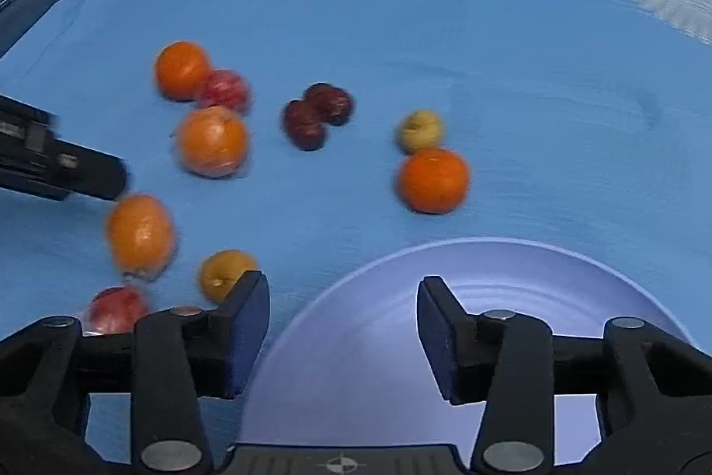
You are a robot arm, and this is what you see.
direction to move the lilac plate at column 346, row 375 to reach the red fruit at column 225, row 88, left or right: left
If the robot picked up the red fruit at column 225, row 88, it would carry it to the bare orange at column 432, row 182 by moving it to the right in the frame.
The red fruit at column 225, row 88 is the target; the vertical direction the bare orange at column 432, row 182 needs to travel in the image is up.
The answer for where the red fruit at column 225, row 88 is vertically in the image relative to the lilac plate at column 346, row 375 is up.
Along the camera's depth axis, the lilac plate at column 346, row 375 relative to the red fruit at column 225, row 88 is closer.
